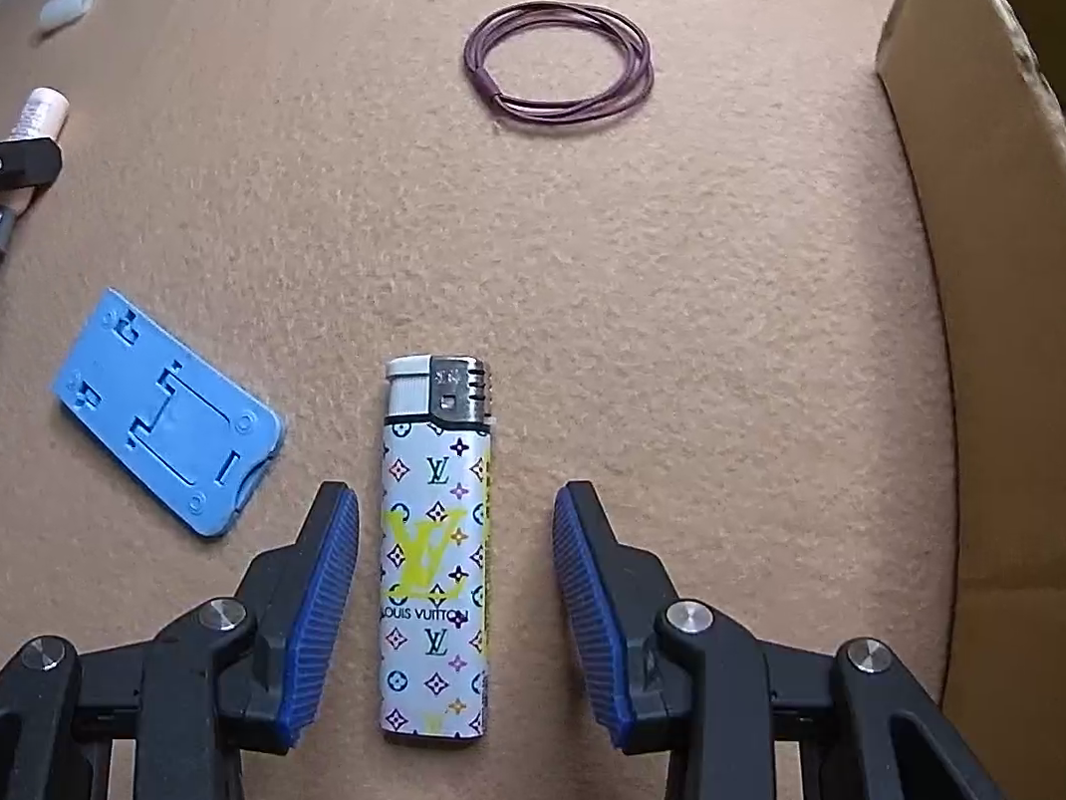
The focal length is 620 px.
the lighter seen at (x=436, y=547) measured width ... 2.2 centimetres
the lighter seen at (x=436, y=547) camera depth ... 11.8 centimetres
